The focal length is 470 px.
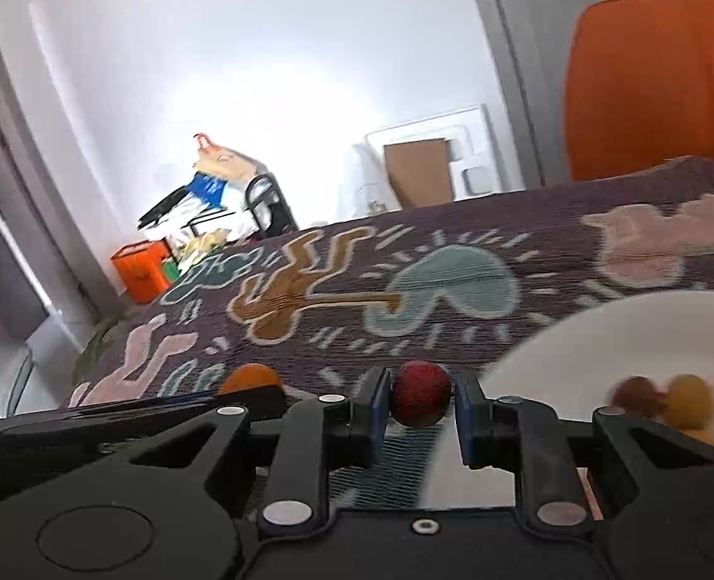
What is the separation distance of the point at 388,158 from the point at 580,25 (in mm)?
1190

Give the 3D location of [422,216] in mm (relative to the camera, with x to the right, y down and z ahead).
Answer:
(65, -73, 458)

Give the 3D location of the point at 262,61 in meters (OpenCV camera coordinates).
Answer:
(-0.400, -0.887, 1.659)

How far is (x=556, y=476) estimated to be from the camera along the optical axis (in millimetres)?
64

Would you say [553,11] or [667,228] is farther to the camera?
[553,11]

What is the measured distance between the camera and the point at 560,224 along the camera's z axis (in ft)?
1.112

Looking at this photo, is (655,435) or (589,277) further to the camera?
(589,277)

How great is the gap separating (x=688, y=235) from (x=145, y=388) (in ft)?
1.505

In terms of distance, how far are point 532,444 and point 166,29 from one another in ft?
7.110

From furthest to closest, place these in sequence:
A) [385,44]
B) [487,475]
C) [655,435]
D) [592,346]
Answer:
[385,44] > [592,346] > [487,475] > [655,435]

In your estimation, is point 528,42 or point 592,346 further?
point 528,42

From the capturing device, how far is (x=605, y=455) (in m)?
0.073

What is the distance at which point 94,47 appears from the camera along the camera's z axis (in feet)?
6.036

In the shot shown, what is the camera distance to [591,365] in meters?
0.200

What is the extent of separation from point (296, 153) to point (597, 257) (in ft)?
5.600

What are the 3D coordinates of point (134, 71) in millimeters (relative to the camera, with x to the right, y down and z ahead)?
(-1092, -999, 1861)

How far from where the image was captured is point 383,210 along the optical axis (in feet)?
5.331

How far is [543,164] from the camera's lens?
151.7cm

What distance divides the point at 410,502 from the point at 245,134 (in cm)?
190.5

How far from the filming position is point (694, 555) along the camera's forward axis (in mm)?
39

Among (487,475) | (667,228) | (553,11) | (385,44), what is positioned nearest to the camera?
(487,475)

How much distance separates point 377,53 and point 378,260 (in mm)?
1352

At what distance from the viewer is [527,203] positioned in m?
0.395
